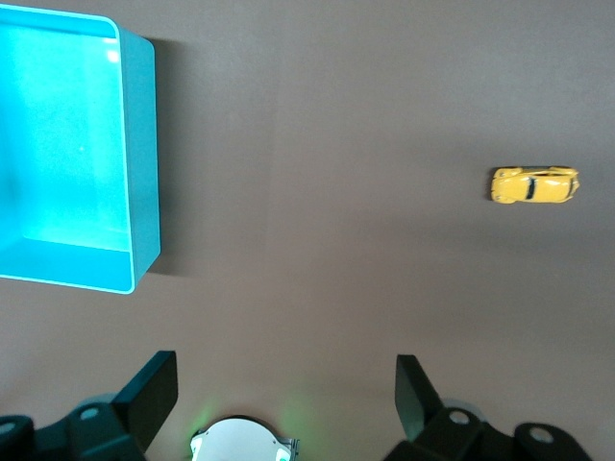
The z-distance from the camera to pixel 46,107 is 507 mm.
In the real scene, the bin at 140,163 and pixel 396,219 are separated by 350 mm, point to point.
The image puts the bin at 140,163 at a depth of 468 mm.
